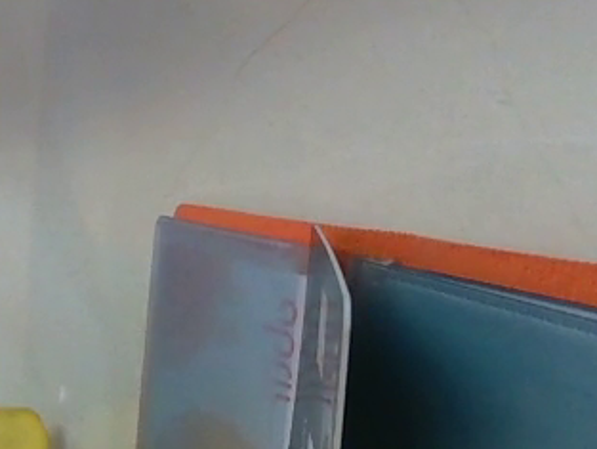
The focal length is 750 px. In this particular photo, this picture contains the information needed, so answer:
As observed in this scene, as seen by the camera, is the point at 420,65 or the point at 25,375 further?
the point at 25,375

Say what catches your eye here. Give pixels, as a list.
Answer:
- greyish clear pocket (212,388)

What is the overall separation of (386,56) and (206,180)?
0.06m

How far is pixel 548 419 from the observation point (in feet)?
0.28

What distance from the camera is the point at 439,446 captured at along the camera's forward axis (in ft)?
0.32

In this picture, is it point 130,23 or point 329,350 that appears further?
point 130,23

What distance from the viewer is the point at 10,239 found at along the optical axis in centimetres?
28.5

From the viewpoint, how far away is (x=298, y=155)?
147 millimetres

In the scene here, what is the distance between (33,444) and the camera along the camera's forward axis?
0.22 metres

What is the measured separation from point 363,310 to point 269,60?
0.07 meters

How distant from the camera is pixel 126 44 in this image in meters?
0.22

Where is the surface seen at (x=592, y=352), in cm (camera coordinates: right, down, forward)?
(3.3, 1.4, 8.1)

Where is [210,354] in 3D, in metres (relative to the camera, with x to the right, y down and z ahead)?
(-0.018, 0.027, 0.154)

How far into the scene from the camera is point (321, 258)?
0.12 metres

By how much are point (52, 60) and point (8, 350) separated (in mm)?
106

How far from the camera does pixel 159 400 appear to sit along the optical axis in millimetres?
174

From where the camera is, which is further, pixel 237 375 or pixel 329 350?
pixel 237 375

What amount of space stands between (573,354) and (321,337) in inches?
1.82
